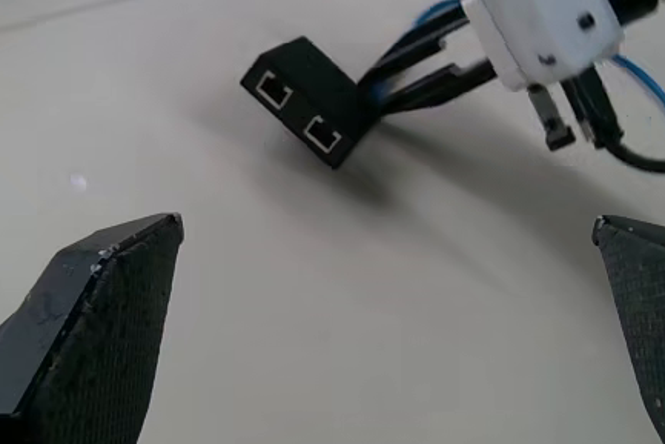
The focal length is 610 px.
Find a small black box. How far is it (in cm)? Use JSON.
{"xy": [292, 79], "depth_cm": 26.9}
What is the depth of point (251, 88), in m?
0.27
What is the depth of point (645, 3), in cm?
25.0
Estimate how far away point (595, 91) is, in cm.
25.2
